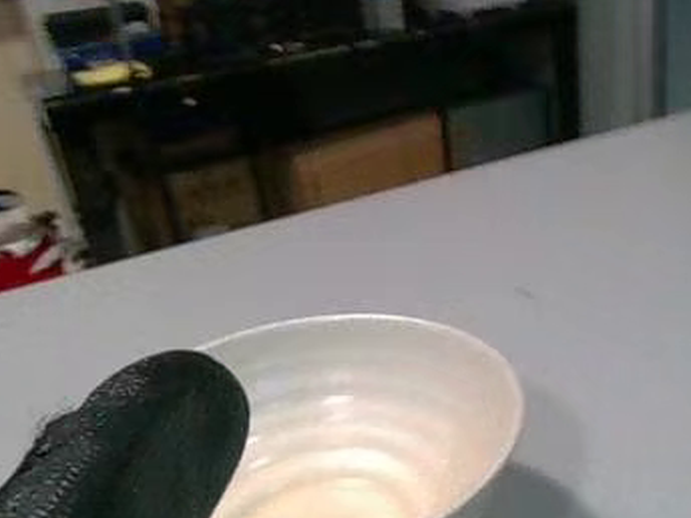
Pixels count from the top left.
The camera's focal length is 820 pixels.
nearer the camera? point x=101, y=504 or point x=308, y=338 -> point x=101, y=504
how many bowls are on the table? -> just one
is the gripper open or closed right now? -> can't tell, only one finger is visible
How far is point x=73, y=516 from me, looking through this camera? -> 6.6 cm
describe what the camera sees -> A black gripper finger is at the edge of a shiny white bowl on a light grey table, with a blurry dark bench and brown boxes in the background.
